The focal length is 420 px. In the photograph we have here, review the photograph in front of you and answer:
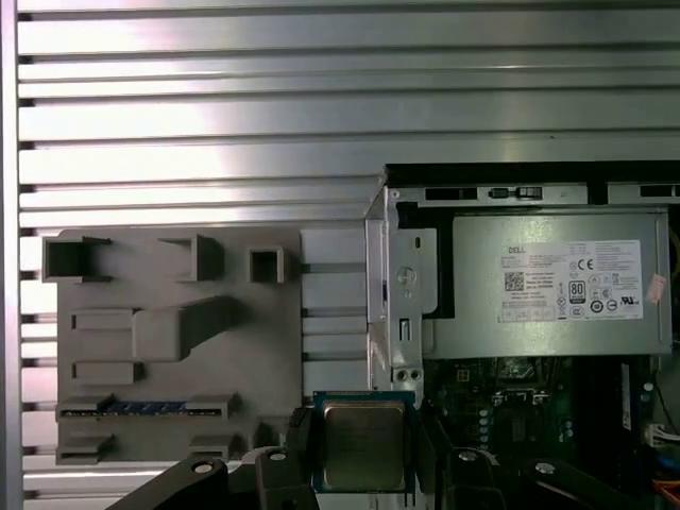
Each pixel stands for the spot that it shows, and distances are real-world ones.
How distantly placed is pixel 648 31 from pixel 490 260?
336 millimetres

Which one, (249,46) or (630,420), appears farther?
(249,46)

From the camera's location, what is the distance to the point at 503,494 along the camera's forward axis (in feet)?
0.34

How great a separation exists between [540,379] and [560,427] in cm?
4.5

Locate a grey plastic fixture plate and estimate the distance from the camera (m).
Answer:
(171,340), 0.235 m

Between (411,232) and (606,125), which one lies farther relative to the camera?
(606,125)

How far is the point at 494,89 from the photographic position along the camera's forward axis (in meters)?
0.39

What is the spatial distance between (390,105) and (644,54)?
0.24m

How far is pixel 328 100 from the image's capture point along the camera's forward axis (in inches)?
15.19

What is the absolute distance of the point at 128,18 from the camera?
388 mm

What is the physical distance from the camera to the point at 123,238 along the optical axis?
37.8 cm

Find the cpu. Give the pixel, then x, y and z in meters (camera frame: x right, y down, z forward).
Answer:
(363,445), at (0.009, 0.066, 0.150)

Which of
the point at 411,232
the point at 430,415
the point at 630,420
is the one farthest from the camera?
the point at 630,420

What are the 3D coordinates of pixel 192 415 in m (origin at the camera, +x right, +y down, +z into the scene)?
(-0.122, 0.130, 0.350)

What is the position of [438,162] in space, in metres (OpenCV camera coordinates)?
(0.091, -0.090, 0.385)

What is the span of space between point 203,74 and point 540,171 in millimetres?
314

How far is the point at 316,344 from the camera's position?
382mm

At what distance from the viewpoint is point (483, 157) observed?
0.39 metres

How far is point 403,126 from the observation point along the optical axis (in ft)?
1.26

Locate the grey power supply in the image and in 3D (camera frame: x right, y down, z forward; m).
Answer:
[547, 281], at (0.112, 0.011, 0.225)
